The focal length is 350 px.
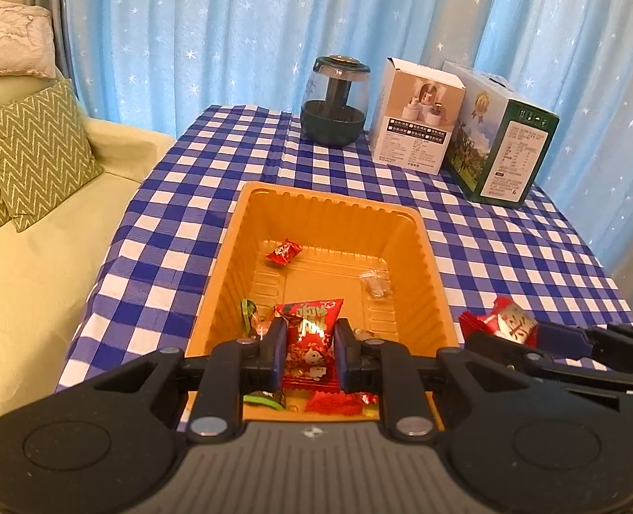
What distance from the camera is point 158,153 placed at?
958 millimetres

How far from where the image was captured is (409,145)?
1.963 ft

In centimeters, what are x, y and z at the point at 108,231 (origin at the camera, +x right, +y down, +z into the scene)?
(-56.9, -6.4, 83.7)

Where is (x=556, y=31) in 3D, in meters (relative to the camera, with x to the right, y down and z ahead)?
(0.569, -0.521, 0.547)

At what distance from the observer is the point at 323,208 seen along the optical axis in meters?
0.401

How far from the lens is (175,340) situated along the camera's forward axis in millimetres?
301

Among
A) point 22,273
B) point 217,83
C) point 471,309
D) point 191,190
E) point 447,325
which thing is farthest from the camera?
point 217,83

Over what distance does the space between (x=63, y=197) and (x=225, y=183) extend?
29.59 inches

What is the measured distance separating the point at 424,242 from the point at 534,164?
1.149 ft

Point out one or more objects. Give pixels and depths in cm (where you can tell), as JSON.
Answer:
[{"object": "red snack packet", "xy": [309, 333]}, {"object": "red candy", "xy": [284, 252], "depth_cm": 38.4}, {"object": "pale green sofa", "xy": [16, 272], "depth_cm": 65.6}, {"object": "dark round jar", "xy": [333, 108], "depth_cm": 61.2}, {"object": "orange tray", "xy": [331, 206], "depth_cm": 40.0}, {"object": "green box", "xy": [500, 141], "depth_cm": 49.9}]

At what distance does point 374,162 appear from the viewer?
2.046 feet

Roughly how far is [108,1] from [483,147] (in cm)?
119.5

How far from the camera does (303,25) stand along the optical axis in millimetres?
739

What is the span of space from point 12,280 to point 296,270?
78.9cm

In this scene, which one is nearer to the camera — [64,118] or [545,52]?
[545,52]

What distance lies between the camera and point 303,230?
1.355 ft

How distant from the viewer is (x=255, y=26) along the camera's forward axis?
777mm

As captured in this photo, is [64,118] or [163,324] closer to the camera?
[163,324]
